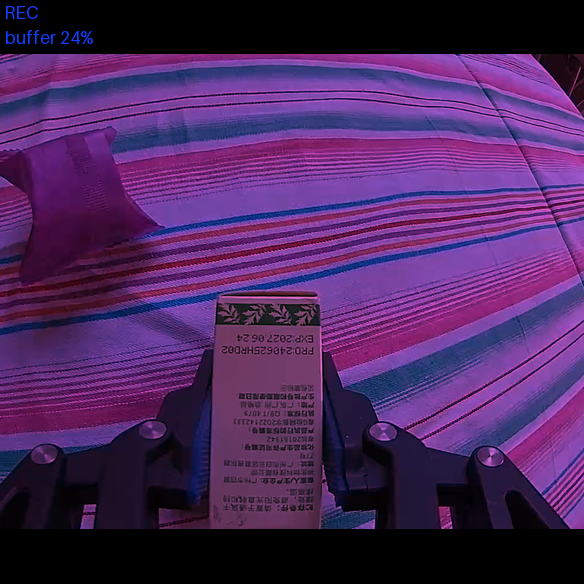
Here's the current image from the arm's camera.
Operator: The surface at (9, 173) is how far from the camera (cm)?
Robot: 9.9
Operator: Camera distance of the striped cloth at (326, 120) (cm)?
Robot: 18.2
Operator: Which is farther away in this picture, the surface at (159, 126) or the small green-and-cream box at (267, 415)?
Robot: surface at (159, 126)
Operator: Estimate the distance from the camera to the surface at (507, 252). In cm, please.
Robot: 18.8
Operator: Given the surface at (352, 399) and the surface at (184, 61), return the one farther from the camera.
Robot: surface at (184, 61)
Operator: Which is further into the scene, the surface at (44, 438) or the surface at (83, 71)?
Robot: surface at (83, 71)
